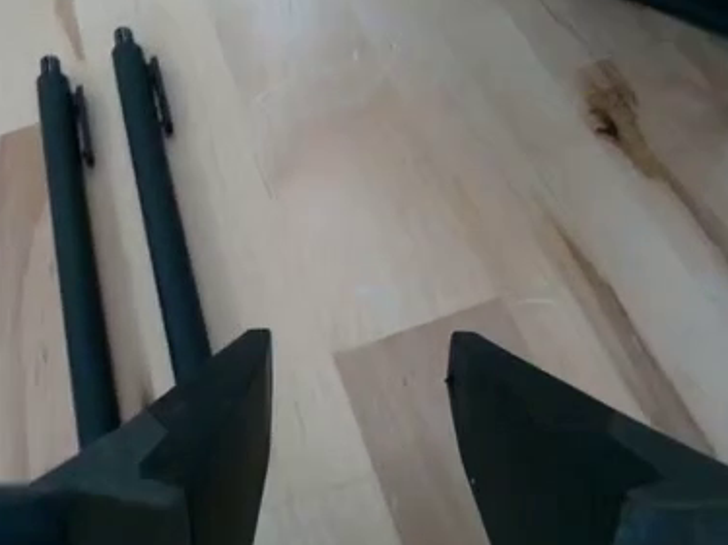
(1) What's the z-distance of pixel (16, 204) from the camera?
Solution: Approx. 17 cm.
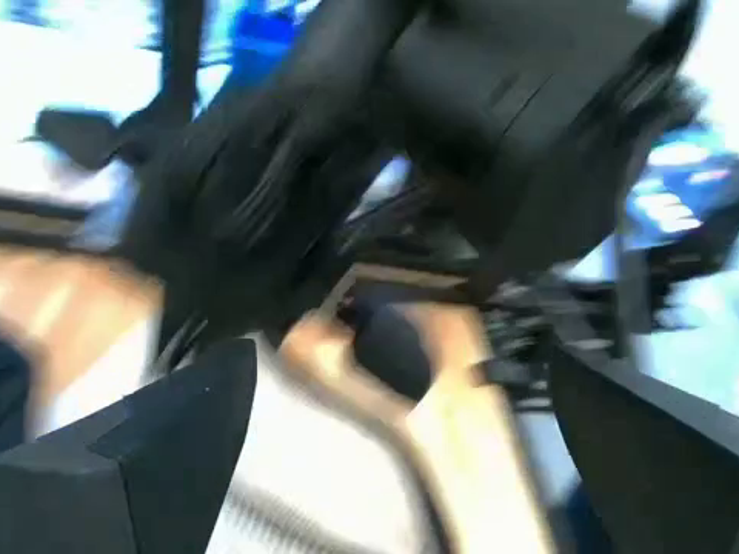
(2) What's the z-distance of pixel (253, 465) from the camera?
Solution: Approx. 41 cm.
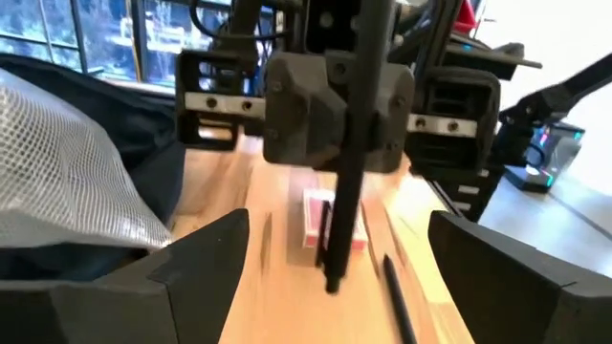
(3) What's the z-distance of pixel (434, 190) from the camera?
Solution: Approx. 49 cm.
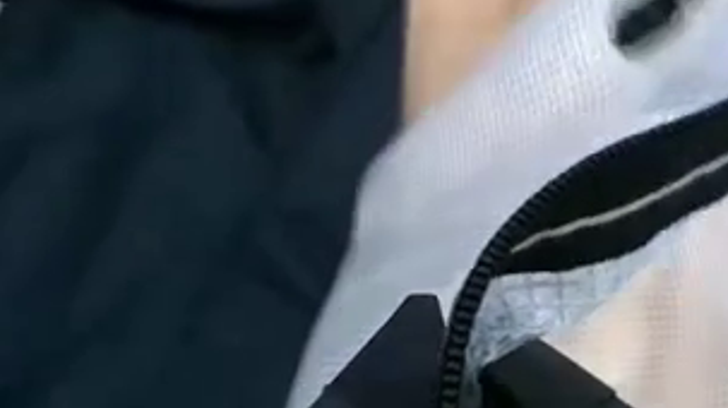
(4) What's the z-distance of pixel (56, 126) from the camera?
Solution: Approx. 34 cm.
